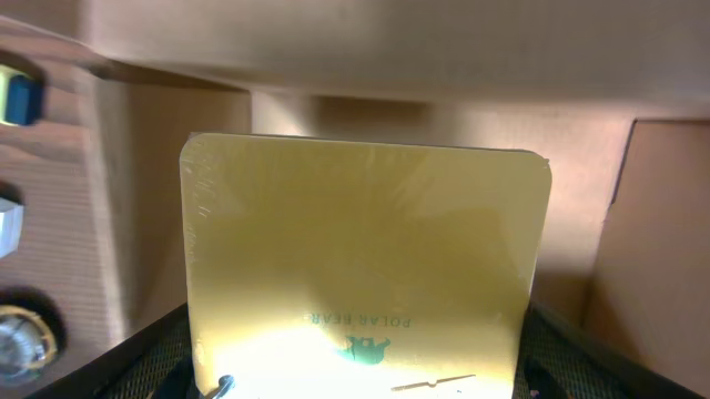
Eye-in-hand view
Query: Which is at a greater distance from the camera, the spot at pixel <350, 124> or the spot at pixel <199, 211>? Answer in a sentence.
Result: My answer is the spot at pixel <350, 124>.
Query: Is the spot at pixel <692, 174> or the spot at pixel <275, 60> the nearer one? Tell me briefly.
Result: the spot at pixel <275, 60>
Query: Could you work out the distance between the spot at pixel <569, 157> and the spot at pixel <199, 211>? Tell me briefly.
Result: Somewhere around 16.8 centimeters.
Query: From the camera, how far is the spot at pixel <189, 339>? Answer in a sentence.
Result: I'd say 8.1 centimeters.
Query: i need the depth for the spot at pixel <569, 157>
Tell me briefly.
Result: Depth: 17.1 centimeters.
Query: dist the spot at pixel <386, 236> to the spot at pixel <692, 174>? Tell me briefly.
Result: Just about 14.0 centimeters.
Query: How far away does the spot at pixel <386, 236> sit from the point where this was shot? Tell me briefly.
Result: About 7.5 centimeters.
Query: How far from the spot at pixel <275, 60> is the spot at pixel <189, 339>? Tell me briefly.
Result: Just about 6.4 centimeters.
